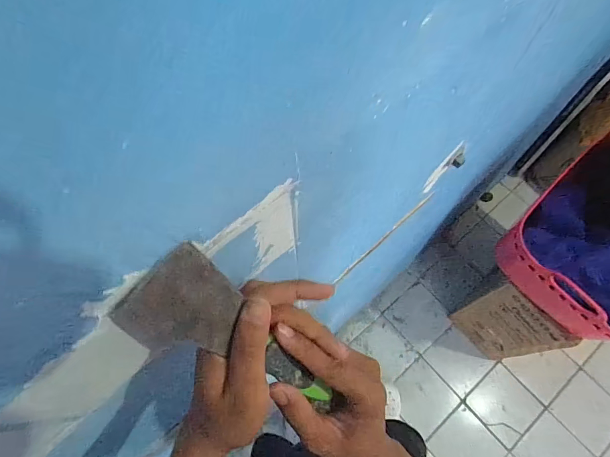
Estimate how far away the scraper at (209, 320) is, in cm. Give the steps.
Edge pixels: (168, 252), (328, 410)
Real size: about 14.4 cm
Size in pixels = sqrt((328 - 168)^2 + (410 - 252)^2) = 225 px
Focal length: about 380 px
Distance = focal length * real size / size in pixels = 380 * 14.4 / 225 = 24.3 cm
